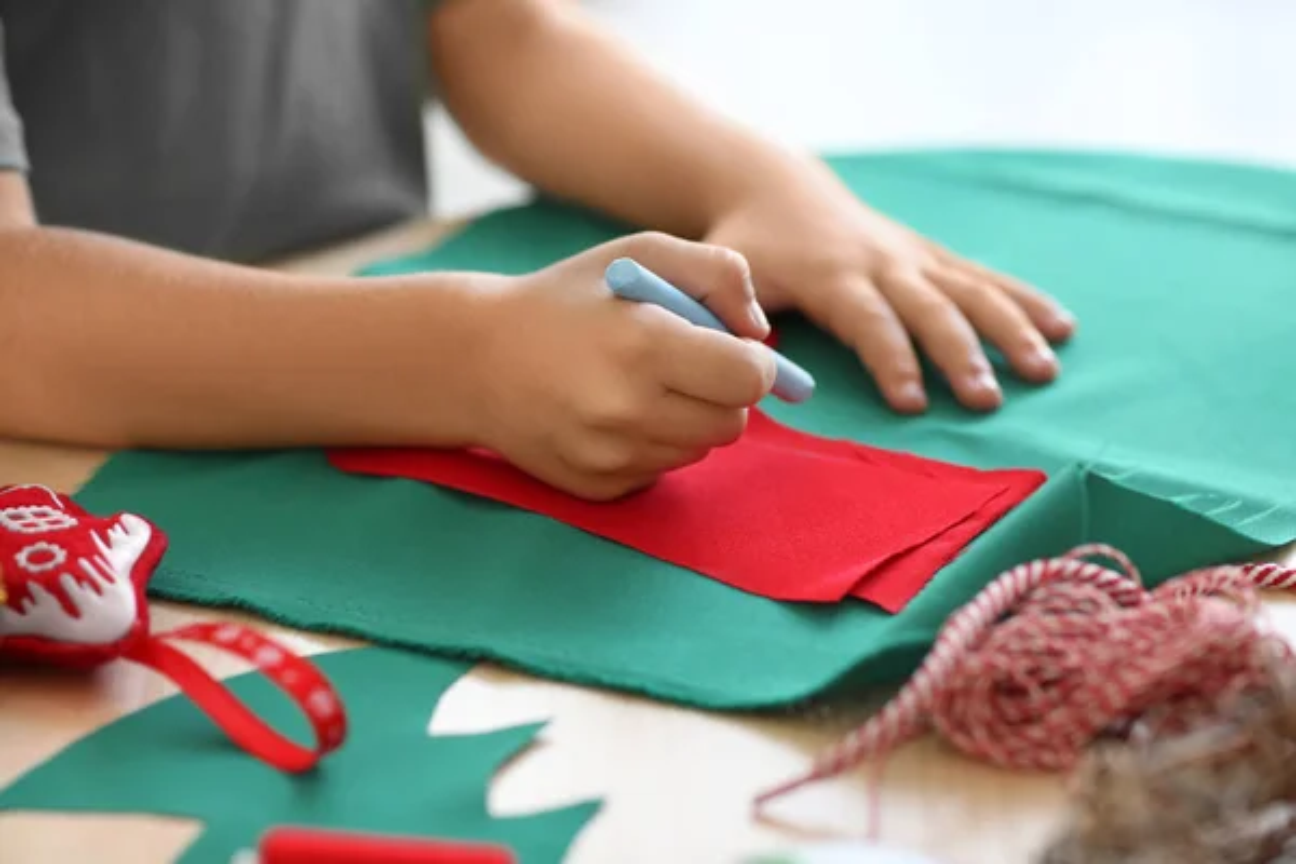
Going by longest dimension, the larger of the red felt scrap seen at column 763, row 508 and the blue marker seen at column 698, row 316 is the red felt scrap.
Seen from the camera, the red ribbon seen at column 234, row 709 lies at a depth of 74.7 cm.
The depth of the blue marker seen at column 698, row 316 is 82.9 cm.
